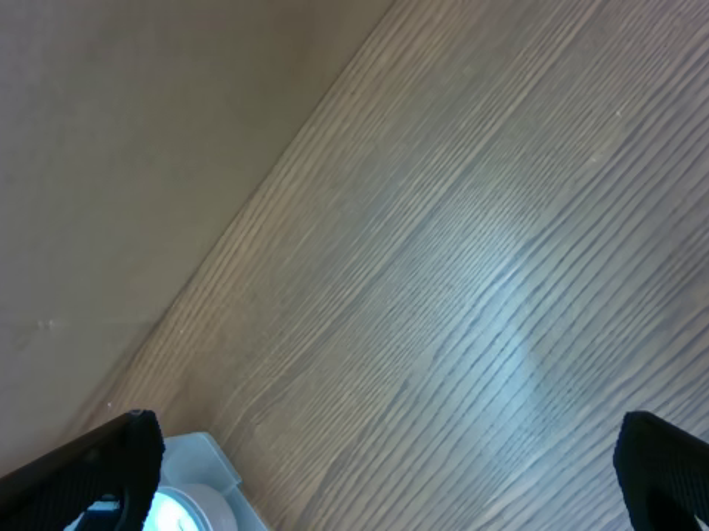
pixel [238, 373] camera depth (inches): 20.3
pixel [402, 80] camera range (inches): 18.2
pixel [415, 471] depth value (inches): 16.8
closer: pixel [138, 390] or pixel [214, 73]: pixel [214, 73]
